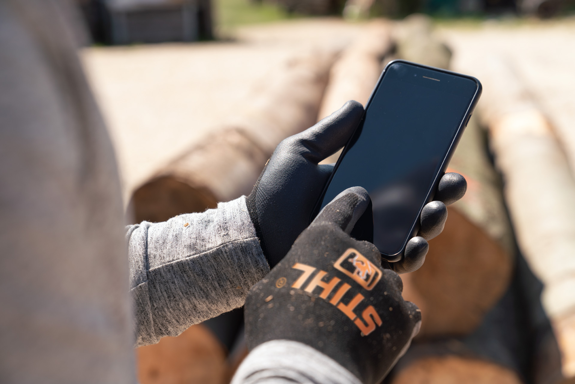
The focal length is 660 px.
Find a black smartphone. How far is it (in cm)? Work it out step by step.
Location: (403, 148)
Edges: (374, 243), (438, 68)
Size in pixels = sqrt((438 - 374)^2 + (243 - 68)^2) = 186 px
True size ≈ 14.0 cm
Distance from the camera = focal length * true size / size in pixels = 660 * 14.0 / 186 = 49.7 cm
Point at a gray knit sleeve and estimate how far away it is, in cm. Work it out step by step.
Location: (191, 269)
Edges: (134, 312), (251, 223)
Size in pixels = sqrt((251 - 134)^2 + (312 - 223)^2) = 147 px
True size ≈ 10.6 cm
Distance from the camera = focal length * true size / size in pixels = 660 * 10.6 / 147 = 47.6 cm
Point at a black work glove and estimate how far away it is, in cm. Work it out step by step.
Location: (309, 182)
Edges: (257, 182), (457, 199)
Size in pixels = sqrt((457 - 257)^2 + (199 - 182)^2) = 201 px
True size ≈ 15.0 cm
Distance from the camera = focal length * true size / size in pixels = 660 * 15.0 / 201 = 49.3 cm
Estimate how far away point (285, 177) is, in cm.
49.4
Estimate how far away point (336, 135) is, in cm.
49.8
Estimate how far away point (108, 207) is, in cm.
27.8
